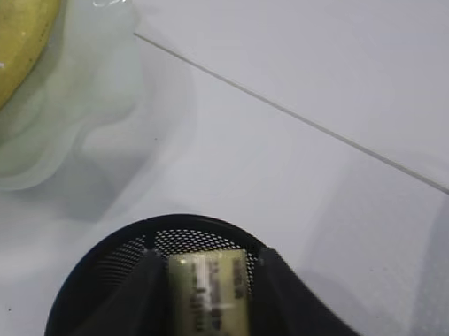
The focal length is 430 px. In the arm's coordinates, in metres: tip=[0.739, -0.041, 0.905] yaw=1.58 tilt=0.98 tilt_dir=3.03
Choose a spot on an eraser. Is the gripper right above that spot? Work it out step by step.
Eraser: pixel (210, 313)
Where the gripper would land: (209, 262)
Gap right in the picture ≈ -0.001 m
Gap up in the picture ≈ -0.015 m
Picture right, in the arm's axes = (cos(yaw), sin(yaw)) = (cos(1.58), sin(1.58)) = (-0.009, 1.000)
Picture up, in the arm's axes = (-sin(yaw), cos(yaw)) = (-1.000, -0.009)
Move = gap right × picture right + gap up × picture up = -0.001 × (-0.009, 1.000) + (-0.015) × (-1.000, -0.009) = (0.015, -0.001) m
Goal = tip + move = (0.739, -0.041) + (0.015, -0.001) = (0.754, -0.042) m
Length of the move = √(0.015² + (-0.001)²) = 0.015 m
Lined up (within 0.02 m)? 0.015 < 0.02, so yes
